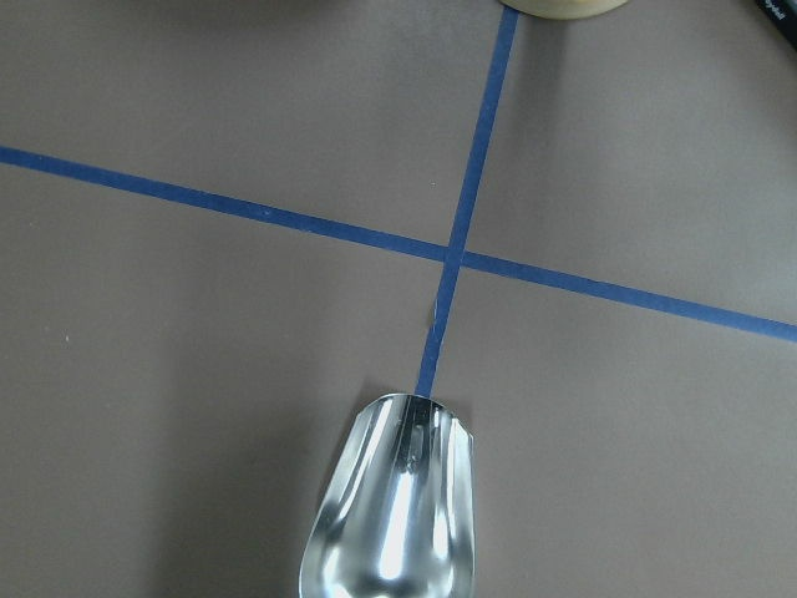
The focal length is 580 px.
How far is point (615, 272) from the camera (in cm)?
36.0
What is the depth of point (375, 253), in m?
0.35
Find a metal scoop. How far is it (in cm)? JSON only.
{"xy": [391, 536], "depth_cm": 33.1}
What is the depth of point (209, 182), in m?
0.35
